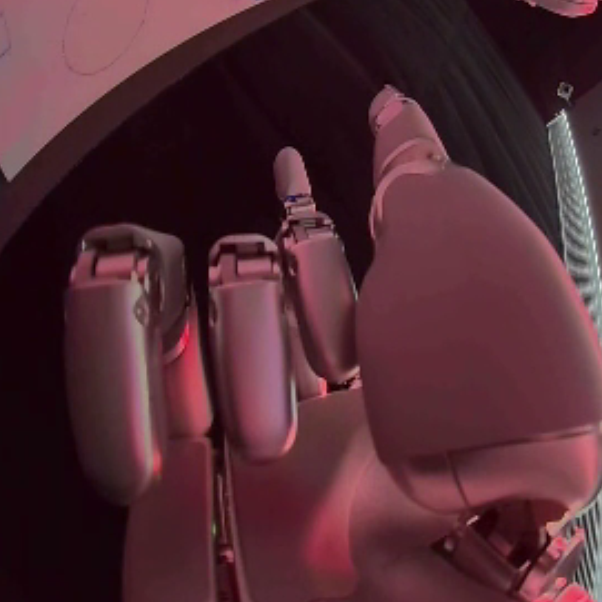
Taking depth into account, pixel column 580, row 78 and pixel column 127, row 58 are 3.3 meters apart.
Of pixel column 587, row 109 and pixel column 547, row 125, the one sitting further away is pixel column 547, row 125.
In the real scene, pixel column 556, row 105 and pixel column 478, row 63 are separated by 1.4 meters, point to point.
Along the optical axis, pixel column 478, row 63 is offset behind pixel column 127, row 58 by 1.2 meters.
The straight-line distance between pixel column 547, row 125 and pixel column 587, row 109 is 0.4 meters.
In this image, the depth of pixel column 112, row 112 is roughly 0.2 meters.
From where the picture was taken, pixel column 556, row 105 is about 1.8 meters away.
